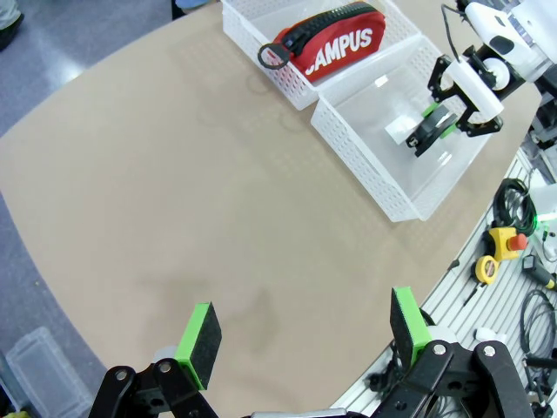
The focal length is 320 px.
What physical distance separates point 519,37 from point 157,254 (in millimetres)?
510

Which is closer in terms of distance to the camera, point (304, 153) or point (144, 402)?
point (144, 402)

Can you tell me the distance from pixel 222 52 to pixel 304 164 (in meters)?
0.221

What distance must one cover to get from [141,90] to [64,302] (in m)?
0.308

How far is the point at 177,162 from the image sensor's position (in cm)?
39.1

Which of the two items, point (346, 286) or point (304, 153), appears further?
point (304, 153)

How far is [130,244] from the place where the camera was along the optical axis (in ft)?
1.168

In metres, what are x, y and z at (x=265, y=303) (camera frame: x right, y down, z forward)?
(-0.018, 0.110, 0.379)

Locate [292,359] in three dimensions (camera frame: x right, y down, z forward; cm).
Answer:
(1.6, 18.3, 37.1)

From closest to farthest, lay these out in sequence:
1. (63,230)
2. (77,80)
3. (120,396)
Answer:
(120,396)
(63,230)
(77,80)

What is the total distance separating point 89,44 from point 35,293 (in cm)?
131.9

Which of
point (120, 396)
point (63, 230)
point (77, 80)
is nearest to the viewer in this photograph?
point (120, 396)

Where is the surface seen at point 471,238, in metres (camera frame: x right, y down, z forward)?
(0.443, 0.055, 0.641)

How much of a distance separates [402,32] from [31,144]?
2.118 ft

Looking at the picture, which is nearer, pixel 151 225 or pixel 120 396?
pixel 120 396

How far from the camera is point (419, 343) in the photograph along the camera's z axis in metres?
0.093

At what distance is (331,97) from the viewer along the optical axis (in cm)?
41.9

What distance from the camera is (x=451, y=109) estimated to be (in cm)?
51.5

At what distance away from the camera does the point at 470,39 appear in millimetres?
629

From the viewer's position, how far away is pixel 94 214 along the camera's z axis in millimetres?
352

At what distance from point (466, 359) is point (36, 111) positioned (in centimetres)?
54.9

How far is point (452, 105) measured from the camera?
1.660 ft

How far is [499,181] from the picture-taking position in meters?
0.530
